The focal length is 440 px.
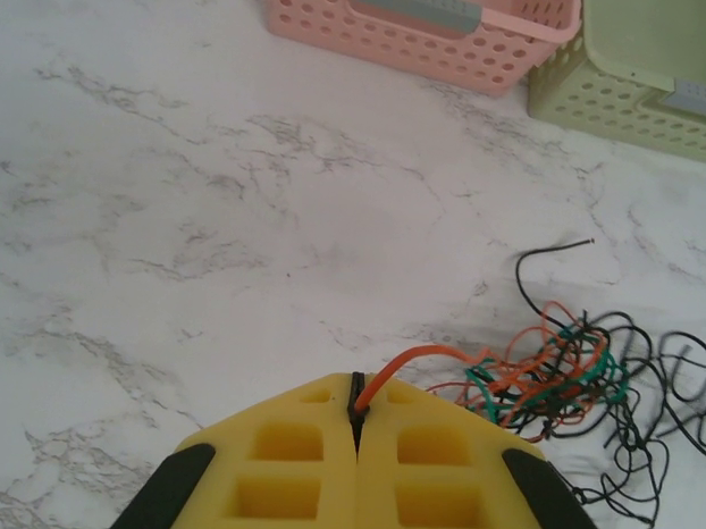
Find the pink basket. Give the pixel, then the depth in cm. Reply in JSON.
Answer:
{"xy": [436, 36], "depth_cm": 29.6}

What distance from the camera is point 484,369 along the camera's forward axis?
0.962 ft

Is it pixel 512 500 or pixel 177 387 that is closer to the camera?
pixel 512 500

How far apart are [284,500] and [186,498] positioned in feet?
0.045

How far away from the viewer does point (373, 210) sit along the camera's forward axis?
1.025ft

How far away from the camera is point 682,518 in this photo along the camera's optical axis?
0.989ft

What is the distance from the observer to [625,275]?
13.36 inches

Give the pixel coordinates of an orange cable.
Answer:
(414, 352)

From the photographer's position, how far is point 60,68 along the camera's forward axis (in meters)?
0.295

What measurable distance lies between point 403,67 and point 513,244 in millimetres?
159

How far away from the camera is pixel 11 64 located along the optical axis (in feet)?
0.948

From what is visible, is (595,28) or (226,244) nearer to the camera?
(226,244)

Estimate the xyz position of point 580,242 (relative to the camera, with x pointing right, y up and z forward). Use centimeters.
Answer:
(17.5, 1.7, 33.8)

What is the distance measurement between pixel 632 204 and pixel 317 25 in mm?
284

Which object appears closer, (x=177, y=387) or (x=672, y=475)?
(x=177, y=387)

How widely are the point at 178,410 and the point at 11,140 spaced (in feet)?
0.659

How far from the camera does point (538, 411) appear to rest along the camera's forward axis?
28.1 cm

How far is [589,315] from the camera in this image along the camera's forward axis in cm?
32.5

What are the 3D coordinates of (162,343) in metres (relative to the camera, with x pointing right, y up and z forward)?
(-0.115, -0.048, 0.266)
